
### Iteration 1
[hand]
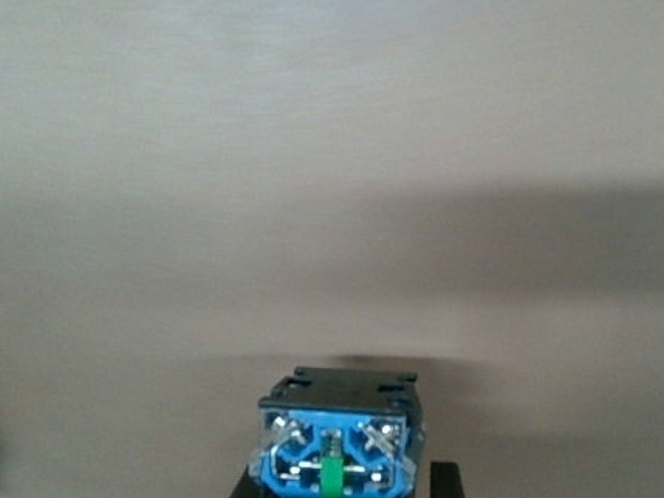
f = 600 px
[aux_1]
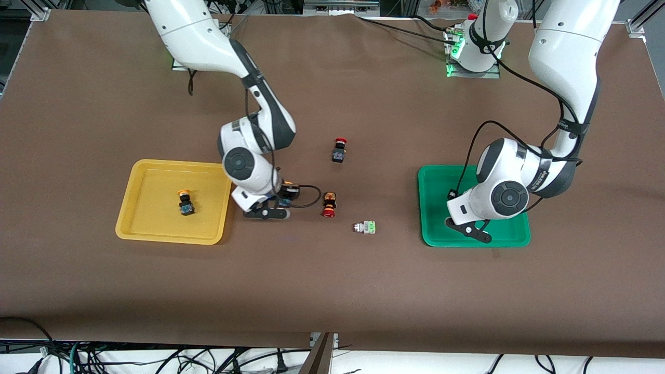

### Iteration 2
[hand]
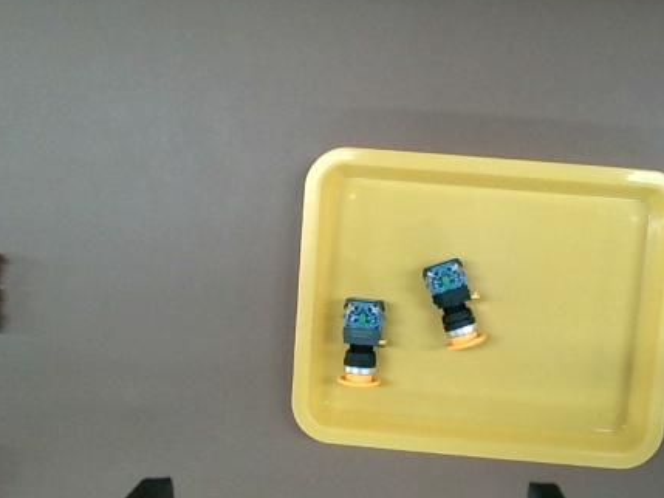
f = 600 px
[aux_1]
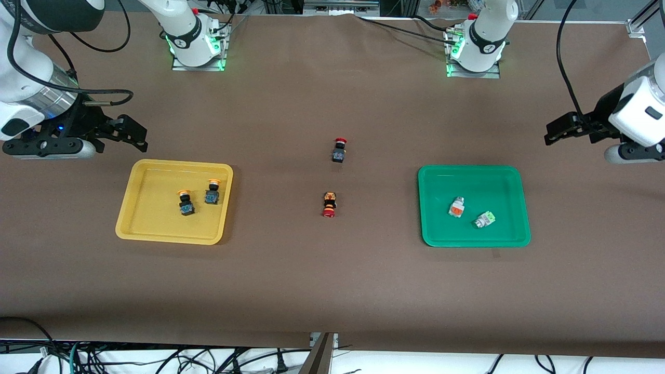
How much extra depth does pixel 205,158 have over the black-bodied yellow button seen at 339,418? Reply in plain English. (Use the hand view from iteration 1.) Looks like 4.9cm.
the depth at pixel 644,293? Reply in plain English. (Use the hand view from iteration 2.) Estimated at 51.3cm.
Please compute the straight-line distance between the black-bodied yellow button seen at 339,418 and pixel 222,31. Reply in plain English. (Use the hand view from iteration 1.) My estimate is 10.8cm.
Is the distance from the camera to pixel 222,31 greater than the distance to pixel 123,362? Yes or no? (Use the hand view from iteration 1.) No.
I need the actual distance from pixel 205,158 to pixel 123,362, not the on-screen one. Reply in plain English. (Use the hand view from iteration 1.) Roughly 7.1cm in a straight line.
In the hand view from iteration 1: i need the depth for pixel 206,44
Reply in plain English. I'd estimate 17.0cm.
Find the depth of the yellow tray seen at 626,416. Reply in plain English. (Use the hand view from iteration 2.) Around 52.0cm.
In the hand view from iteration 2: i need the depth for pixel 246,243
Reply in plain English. I'd say 57.3cm.
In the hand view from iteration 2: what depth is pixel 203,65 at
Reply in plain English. Looks like 57.2cm.
